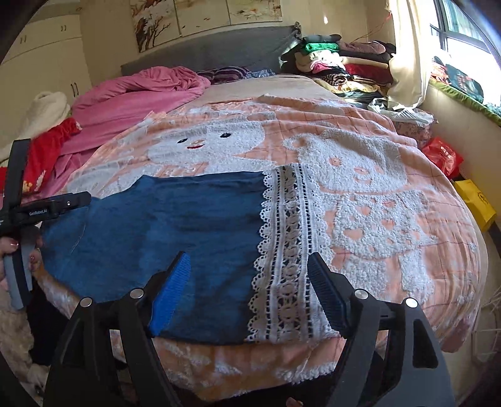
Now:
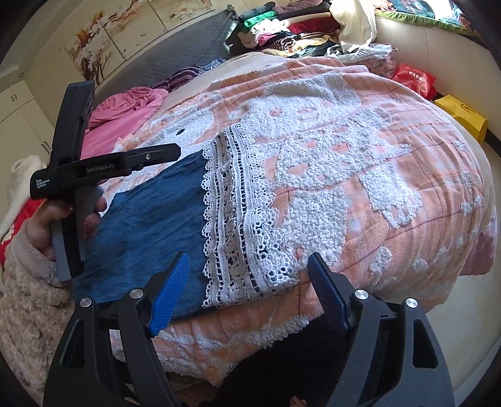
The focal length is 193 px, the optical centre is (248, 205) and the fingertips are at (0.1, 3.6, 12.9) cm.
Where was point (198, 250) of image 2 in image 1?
[244, 281]
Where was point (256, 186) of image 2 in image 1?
[323, 241]
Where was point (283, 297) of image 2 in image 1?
[320, 344]
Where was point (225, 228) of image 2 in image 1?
[283, 269]
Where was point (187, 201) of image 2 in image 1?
[238, 224]
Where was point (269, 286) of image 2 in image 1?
[321, 335]
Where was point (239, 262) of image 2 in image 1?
[292, 306]
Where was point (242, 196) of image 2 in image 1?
[309, 246]
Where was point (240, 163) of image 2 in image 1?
[308, 209]
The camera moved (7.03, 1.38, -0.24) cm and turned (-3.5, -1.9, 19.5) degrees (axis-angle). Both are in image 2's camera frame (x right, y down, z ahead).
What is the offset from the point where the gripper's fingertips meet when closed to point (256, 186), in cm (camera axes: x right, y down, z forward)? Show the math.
Same point in image 1: (323, 241)
Lens distortion: small
Corrected for the turn = (323, 241) rotated by (3.5, 1.9, -19.5) degrees = (336, 201)
Shift in x = 336 − 256 = 80 px
Pixels from centre = 336 − 248 = 88 px
Depth = (focal length × move right − pixels from centre × move ahead) ÷ shift = (193 × 7.03 − 88 × (-0.24)) ÷ 80 = (1356.79 − (-21.12)) ÷ 80 = 1377.91 ÷ 80 = 17.2 cm
Right of the camera = (x − centre x) × depth ÷ focal length = (256 − 248) × 17.2 ÷ 193 = 0.7 cm
Down from the camera = (y − centre y) × depth ÷ focal length = (186 − 205) × 17.2 ÷ 193 = -1.7 cm
Offset = (right, down, depth) − fingertips = (0.7, -1.7, 17.2) − (0.1, 3.6, 12.9) = (0.6, -5.3, 4.3) cm
Would the fingertips close on that exact spot? no
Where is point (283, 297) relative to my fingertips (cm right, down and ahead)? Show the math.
Same point in image 1: (320, 344)
Lens distortion: too large to triangulate
Depth by eye ≈ 12.0 cm
Right of the camera ≈ 2.4 cm
Down from the camera ≈ 6.3 cm
Offset = (right, down, depth) − fingertips = (2.4, 6.3, 12.0) − (0.1, 3.6, 12.9) = (2.3, 2.7, -0.9) cm
Would the fingertips close on that exact spot? no
